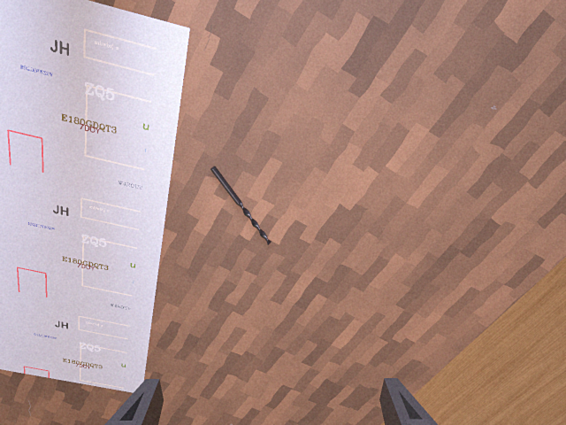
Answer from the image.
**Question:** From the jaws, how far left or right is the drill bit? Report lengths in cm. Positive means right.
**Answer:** -2.3

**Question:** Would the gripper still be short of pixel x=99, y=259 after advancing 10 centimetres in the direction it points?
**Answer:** yep

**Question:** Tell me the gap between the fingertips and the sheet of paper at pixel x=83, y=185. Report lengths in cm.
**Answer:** 19.8

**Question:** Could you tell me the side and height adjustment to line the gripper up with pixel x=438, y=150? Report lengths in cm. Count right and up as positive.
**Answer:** 10.1, 2.0

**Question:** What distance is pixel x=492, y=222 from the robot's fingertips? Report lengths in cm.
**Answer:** 20.9

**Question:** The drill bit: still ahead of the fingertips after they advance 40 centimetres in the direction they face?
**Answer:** nope

